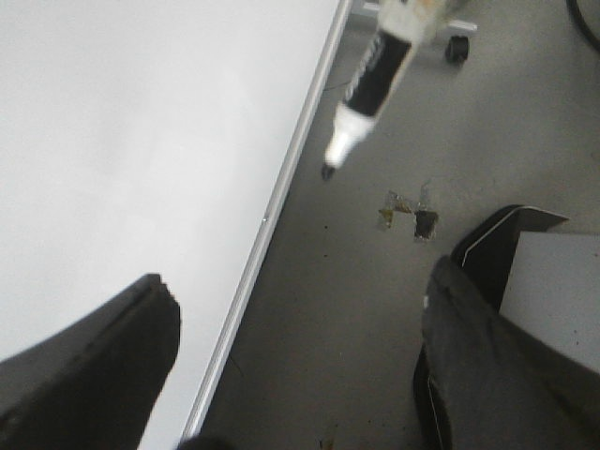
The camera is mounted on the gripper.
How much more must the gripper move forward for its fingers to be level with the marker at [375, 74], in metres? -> 0.064
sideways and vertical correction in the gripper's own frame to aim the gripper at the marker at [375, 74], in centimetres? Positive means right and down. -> (+2.7, -5.8)
